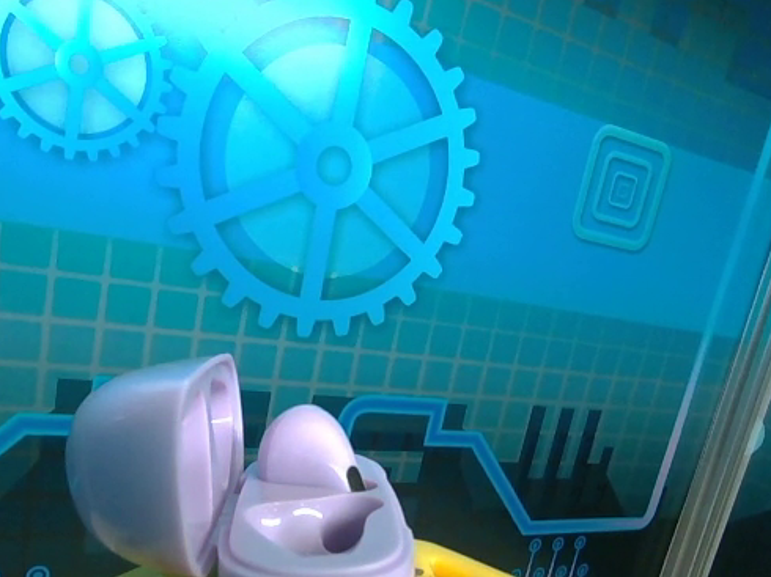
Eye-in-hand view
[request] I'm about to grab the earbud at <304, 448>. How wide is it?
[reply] approximately 0.5 inches
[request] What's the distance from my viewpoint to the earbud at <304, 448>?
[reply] approximately 3.1 inches
